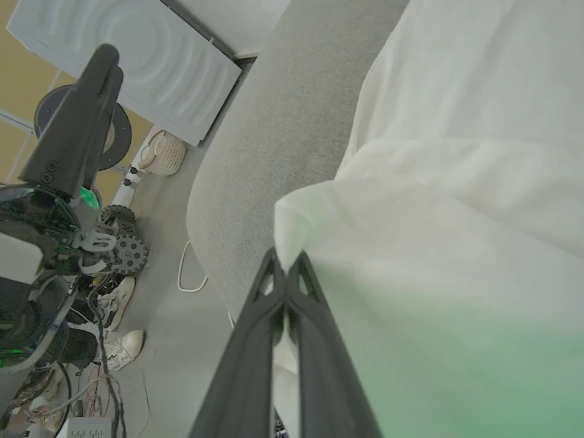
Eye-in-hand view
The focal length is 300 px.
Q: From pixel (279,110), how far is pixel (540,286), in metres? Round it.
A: roughly 0.24m
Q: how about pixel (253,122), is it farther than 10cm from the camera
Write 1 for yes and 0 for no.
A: 1
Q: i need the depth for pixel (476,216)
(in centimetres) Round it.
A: roughly 13cm
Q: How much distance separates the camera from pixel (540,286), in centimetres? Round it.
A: roughly 11cm
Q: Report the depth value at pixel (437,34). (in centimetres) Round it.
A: roughly 17cm
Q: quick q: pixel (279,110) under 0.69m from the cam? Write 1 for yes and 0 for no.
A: 1
